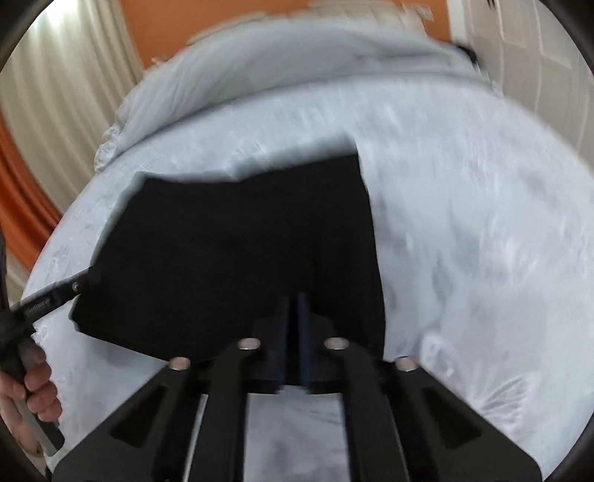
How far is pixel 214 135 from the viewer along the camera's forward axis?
479mm

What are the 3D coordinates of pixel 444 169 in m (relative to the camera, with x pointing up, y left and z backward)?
(0.090, -0.184, -0.237)

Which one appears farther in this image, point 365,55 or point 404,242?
point 365,55

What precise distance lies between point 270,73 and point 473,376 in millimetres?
780

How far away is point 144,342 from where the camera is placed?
0.483 feet

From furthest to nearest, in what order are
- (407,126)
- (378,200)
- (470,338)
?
(407,126)
(378,200)
(470,338)

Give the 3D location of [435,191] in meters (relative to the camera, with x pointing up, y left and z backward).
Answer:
(0.054, -0.149, -0.214)

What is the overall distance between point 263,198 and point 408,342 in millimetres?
173

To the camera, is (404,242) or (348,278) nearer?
(348,278)

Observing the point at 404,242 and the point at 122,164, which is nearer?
the point at 404,242

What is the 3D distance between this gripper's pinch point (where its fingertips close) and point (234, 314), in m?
0.057

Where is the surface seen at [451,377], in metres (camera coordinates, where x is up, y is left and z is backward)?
(-0.089, -0.100, -0.105)

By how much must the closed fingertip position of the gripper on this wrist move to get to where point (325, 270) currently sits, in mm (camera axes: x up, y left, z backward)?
(16, -18, -33)

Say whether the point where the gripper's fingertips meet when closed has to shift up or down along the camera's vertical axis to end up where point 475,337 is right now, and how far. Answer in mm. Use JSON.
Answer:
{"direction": "down", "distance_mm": 32}

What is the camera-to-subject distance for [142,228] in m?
0.220

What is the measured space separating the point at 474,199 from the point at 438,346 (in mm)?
172

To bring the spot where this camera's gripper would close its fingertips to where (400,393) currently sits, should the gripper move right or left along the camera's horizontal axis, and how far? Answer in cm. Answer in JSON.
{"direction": "right", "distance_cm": 3.1}

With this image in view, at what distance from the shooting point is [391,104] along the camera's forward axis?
421 millimetres

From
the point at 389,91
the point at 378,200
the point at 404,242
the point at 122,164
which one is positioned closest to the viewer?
the point at 404,242

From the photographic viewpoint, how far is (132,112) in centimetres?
57.7

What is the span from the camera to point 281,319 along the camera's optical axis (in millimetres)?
99

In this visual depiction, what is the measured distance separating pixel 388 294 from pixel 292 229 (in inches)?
3.61

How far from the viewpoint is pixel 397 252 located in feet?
0.581

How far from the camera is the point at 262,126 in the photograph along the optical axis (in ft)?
1.444

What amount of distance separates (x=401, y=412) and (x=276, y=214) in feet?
0.571

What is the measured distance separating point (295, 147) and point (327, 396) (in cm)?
33.9

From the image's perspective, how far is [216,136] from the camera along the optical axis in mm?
469
